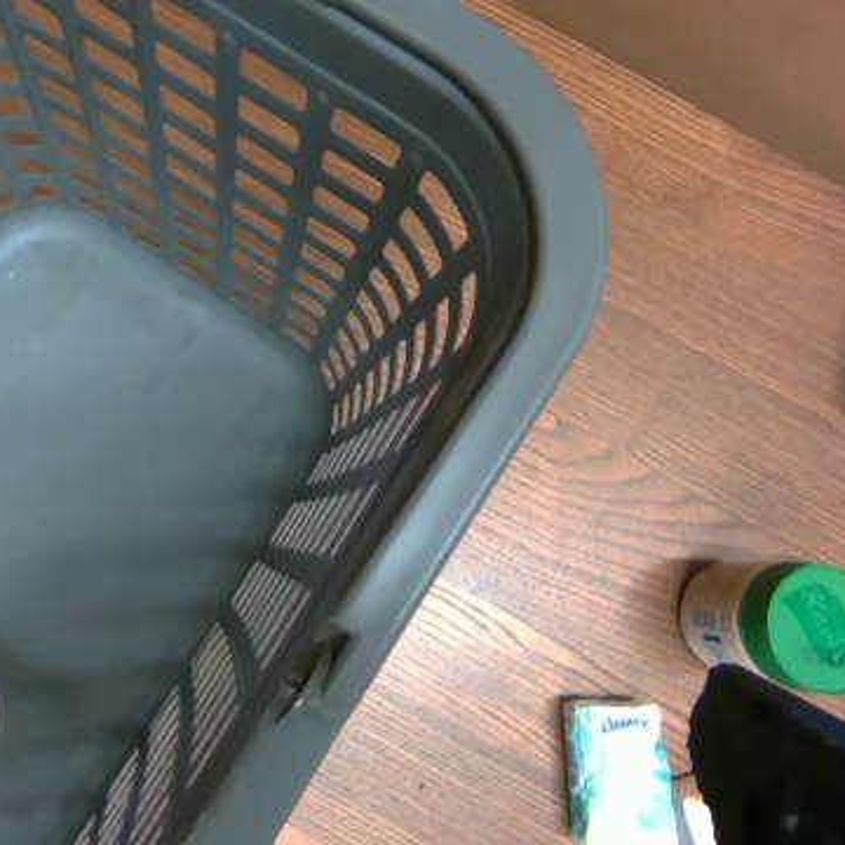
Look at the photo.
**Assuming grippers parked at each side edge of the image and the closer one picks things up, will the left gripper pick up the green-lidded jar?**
No.

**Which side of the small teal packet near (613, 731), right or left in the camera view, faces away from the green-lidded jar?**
Left.

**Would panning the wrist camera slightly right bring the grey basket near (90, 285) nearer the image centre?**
No.

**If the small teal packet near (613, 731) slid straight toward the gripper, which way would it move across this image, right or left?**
Left.

